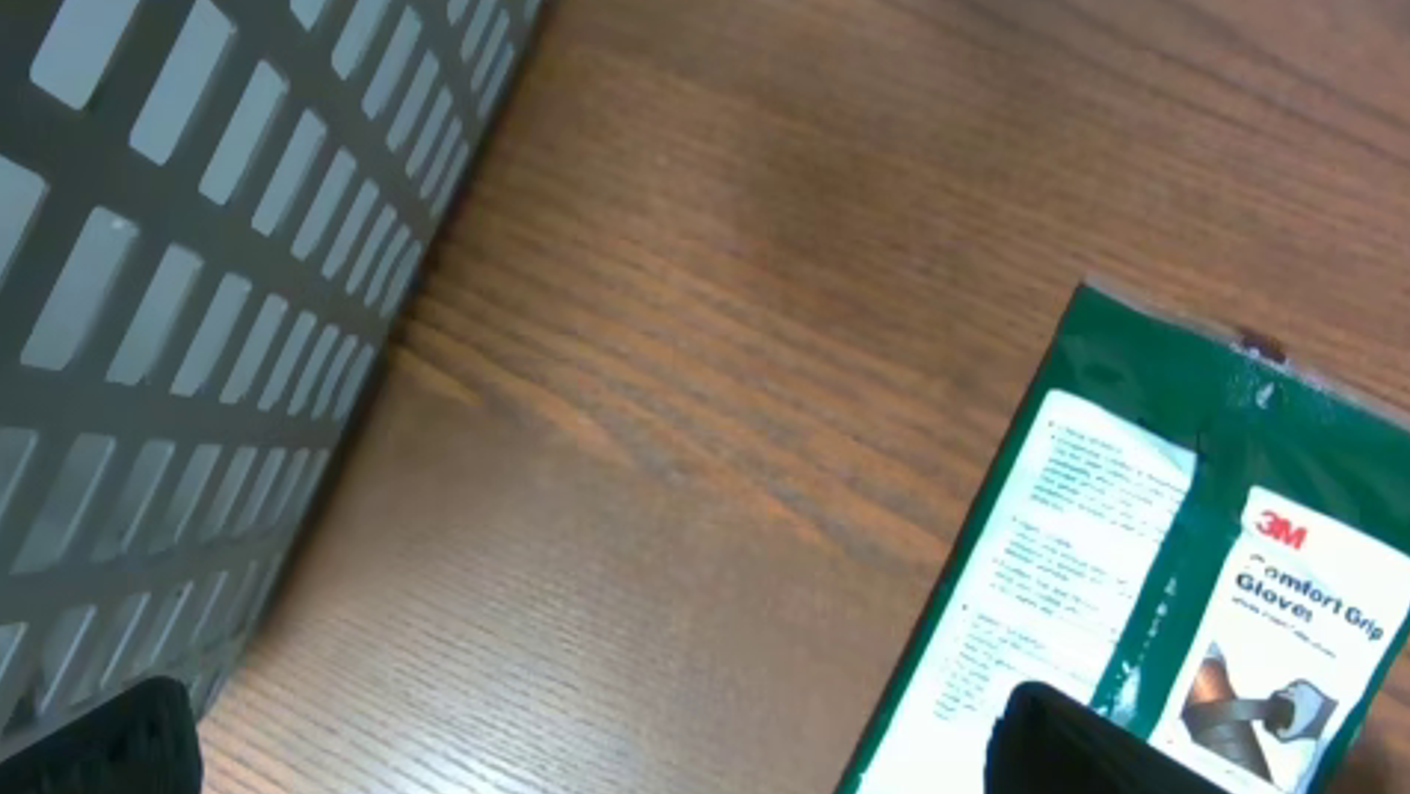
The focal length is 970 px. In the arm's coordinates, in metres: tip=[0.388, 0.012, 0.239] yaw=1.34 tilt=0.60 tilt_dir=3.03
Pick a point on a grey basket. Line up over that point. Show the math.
Grey basket: at (48, 247)
Where the gripper would land: (636, 591)
Offset right in the image ~ -0.075 m
Offset up in the image ~ 0.058 m
Image right, in the arm's axes = (cos(yaw), sin(yaw)) = (cos(1.34), sin(1.34)) = (0.229, 0.973)
Image up, in the arm's axes = (-sin(yaw), cos(yaw)) = (-0.973, 0.229)
Move = offset right * image right + offset up * image up = -0.075 * (0.229, 0.973) + 0.058 * (-0.973, 0.229) = (-0.074, -0.060) m
New position = tip + move = (0.388, 0.012) + (-0.074, -0.060) = (0.314, -0.048) m
Length of the move = sqrt((-0.074)**2 + (-0.060)**2) = 0.095 m
Lined up to begin with (within 0.02 m)? 0.095 >= 0.02, so no
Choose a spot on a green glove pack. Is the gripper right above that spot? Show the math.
Green glove pack: at (1218, 508)
Where the gripper would land: (636, 591)
Offset right in the image ~ 0.190 m
Offset up in the image ~ 0.029 m
Image right, in the arm's axes = (cos(yaw), sin(yaw)) = (cos(1.34), sin(1.34)) = (0.229, 0.973)
Image up, in the arm's axes = (-sin(yaw), cos(yaw)) = (-0.973, 0.229)
Move = offset right * image right + offset up * image up = 0.190 * (0.229, 0.973) + 0.029 * (-0.973, 0.229) = (0.015, 0.192) m
New position = tip + move = (0.388, 0.012) + (0.015, 0.192) = (0.403, 0.204) m
Length of the move = sqrt(0.015**2 + 0.192**2) = 0.193 m
Lined up (within 0.02 m)? 0.193 >= 0.02, so no
